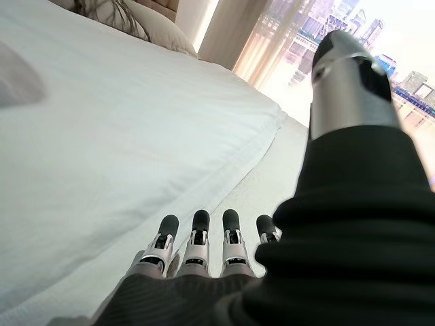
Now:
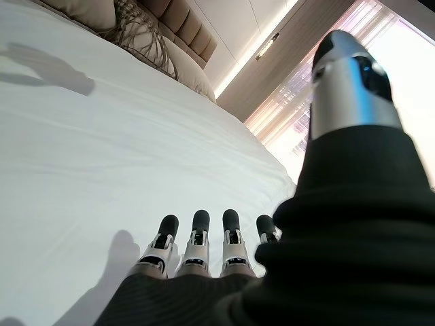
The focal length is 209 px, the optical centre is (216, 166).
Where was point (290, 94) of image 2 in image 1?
[274, 22]
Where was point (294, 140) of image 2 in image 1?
[288, 72]
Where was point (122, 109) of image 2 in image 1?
[110, 82]
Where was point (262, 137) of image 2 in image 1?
[255, 79]
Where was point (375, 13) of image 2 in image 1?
out of view
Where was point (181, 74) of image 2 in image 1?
[153, 34]
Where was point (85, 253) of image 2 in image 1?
[122, 173]
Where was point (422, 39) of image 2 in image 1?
out of view
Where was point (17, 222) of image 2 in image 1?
[75, 163]
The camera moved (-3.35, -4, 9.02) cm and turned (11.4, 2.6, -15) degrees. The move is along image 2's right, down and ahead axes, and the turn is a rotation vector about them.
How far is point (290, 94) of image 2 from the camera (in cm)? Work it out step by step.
Same point in image 1: (274, 22)
Lens distortion: small
Corrected for the turn = (274, 22) rotated by (-11.4, -2.6, 15) degrees = (285, 93)
Shift in x = 285 - 290 = -5 px, too small to triangulate
Estimated depth ≈ 272.9 cm
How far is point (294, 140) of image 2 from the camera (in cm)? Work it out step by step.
Same point in image 1: (288, 72)
Lens distortion: small
Corrected for the turn = (288, 72) rotated by (-11.4, -2.6, 15) degrees = (289, 138)
Shift in x = 289 - 294 = -5 px, too small to triangulate
Estimated depth ≈ 292.9 cm
